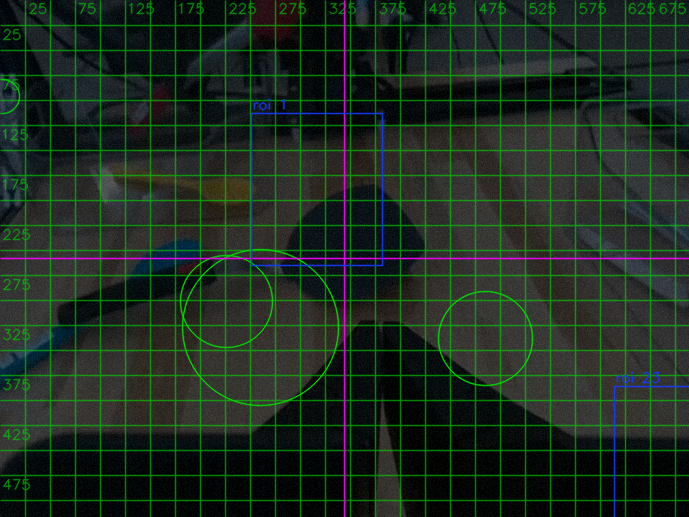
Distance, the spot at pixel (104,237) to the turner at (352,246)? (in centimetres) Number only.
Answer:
25.3
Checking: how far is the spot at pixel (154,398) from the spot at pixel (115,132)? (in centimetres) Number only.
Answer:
41.9
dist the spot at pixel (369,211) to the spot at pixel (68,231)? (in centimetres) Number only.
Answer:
30.7
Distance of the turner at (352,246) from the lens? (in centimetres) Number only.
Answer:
38.9
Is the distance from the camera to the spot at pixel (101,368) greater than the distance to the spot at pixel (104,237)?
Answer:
no
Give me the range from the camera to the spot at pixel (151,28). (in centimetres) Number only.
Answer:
38.6
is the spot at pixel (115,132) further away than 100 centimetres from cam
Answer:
no
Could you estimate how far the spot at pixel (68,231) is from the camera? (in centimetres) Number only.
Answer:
46.4
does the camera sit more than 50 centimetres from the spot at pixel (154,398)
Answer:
no
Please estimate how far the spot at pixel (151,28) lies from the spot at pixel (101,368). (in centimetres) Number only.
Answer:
27.8
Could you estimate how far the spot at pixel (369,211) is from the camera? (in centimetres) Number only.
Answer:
40.7
